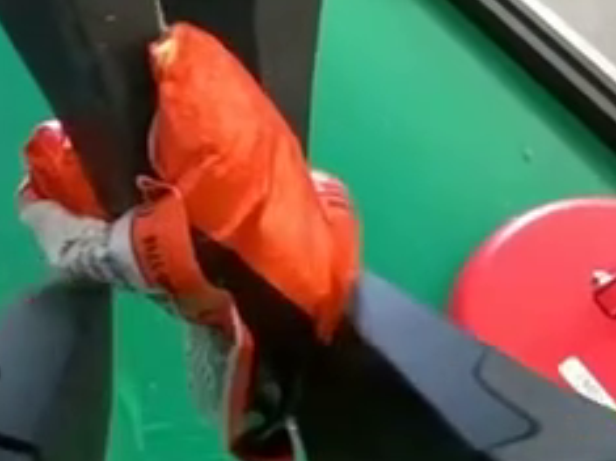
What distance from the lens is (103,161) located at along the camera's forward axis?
3.31 inches

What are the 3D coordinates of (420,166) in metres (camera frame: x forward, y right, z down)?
(0.452, 0.055, -0.034)

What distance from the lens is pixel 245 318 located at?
0.09 meters

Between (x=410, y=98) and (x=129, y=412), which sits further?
(x=410, y=98)

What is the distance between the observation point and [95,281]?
8.9cm

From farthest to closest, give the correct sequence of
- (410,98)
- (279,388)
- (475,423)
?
(410,98)
(279,388)
(475,423)

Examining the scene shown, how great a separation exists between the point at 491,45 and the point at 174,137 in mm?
441

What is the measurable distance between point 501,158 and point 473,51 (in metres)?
0.07

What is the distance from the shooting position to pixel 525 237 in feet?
1.35

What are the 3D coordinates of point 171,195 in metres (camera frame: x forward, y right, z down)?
(0.077, -0.013, -0.003)

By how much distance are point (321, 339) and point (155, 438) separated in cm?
30.4

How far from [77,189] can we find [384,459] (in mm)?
43

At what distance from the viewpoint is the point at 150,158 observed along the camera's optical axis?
80mm

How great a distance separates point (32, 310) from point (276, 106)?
32 mm

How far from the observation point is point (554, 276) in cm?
40.0

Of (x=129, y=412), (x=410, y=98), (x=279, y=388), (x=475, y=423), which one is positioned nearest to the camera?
(x=475, y=423)

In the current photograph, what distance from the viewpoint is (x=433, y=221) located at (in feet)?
1.44

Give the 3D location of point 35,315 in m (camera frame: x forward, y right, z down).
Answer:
(0.079, -0.026, 0.008)

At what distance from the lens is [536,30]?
1.587 feet

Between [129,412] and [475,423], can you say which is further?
[129,412]

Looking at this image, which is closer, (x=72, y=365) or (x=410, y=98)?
(x=72, y=365)

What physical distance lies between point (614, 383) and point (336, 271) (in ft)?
1.06

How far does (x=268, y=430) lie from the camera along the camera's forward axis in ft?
0.31
